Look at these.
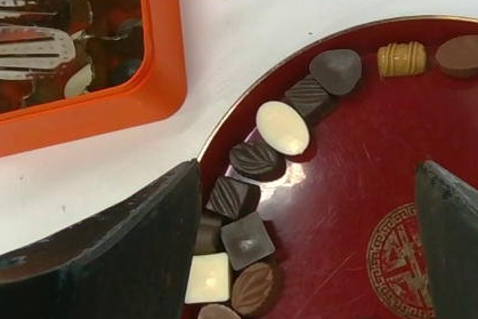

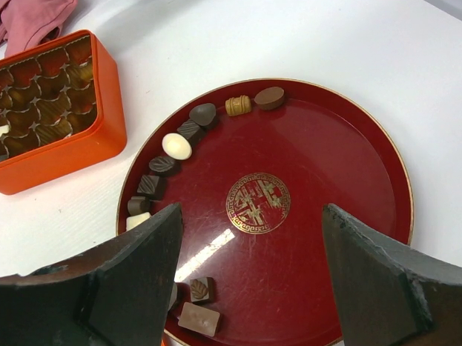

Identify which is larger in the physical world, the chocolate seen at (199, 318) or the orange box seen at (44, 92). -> The orange box
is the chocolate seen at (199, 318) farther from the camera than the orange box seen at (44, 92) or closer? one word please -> Closer
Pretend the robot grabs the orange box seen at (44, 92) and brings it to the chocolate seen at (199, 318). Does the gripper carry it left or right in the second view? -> Right
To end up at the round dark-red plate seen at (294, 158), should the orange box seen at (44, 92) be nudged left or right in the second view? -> Right
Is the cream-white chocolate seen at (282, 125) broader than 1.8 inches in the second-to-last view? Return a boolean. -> False
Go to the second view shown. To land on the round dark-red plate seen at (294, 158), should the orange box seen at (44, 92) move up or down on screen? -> Down
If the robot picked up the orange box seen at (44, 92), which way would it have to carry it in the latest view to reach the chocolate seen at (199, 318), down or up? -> Down
